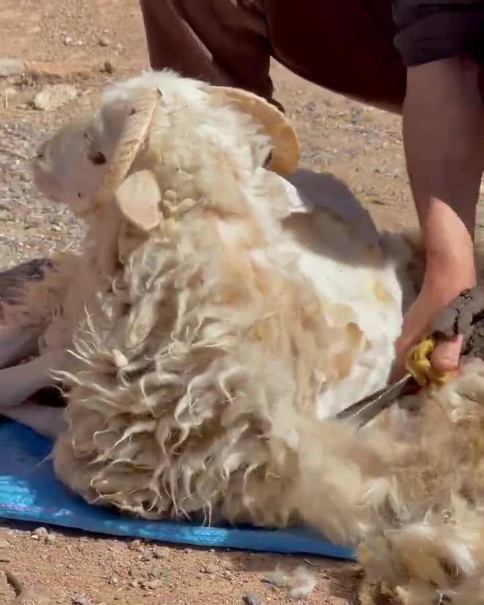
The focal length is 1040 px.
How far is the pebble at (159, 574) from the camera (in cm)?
163.3
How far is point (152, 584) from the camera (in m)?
1.603
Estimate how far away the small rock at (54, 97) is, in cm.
467.2
